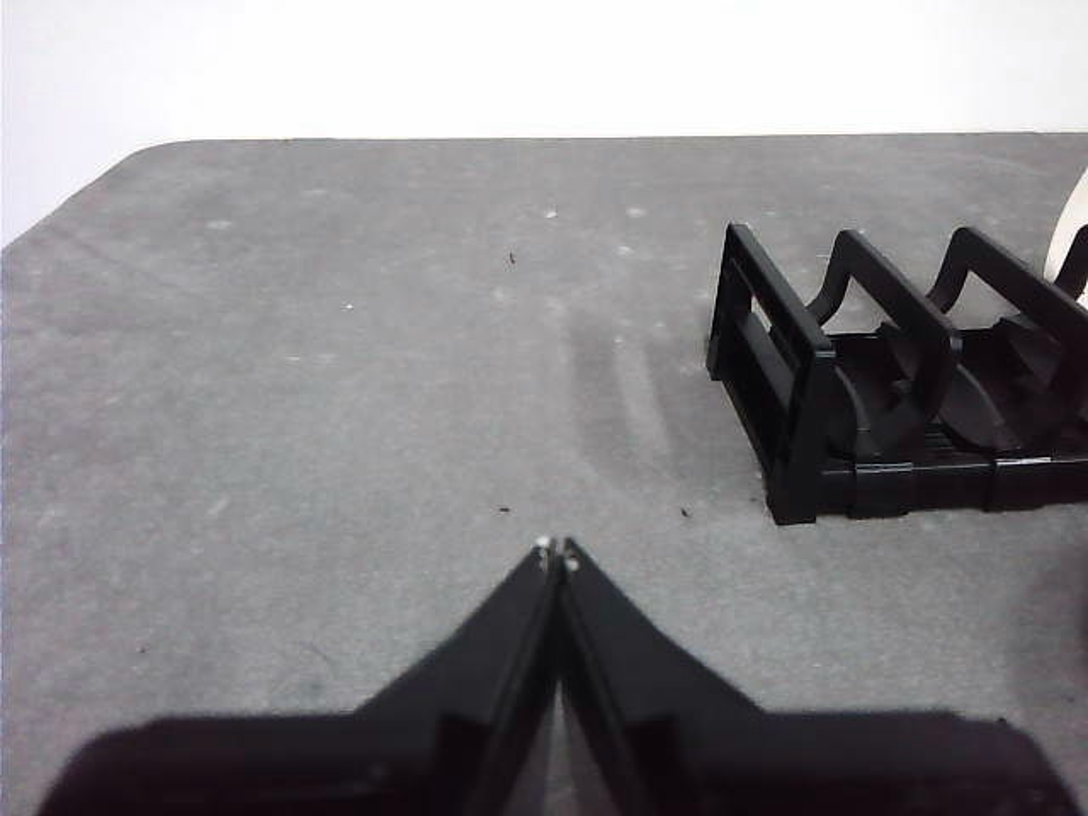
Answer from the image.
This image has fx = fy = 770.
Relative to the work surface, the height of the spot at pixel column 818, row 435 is 4.1 centimeters.
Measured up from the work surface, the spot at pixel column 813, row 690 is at 0.0 centimeters.
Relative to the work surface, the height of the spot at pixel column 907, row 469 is 2.0 centimeters.
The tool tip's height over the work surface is 11.2 centimeters.
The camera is 21.1 centimeters above the work surface.
